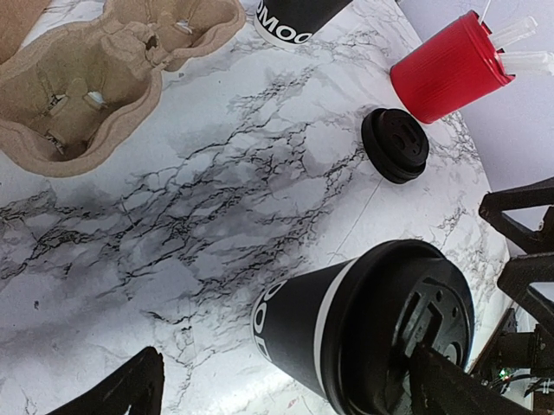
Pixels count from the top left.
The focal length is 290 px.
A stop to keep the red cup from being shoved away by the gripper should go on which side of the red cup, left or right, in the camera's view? Right
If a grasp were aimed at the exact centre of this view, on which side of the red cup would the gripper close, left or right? Left
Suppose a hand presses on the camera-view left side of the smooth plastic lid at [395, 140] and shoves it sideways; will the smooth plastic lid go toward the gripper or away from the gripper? Away from the gripper
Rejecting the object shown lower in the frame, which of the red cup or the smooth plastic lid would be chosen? The red cup
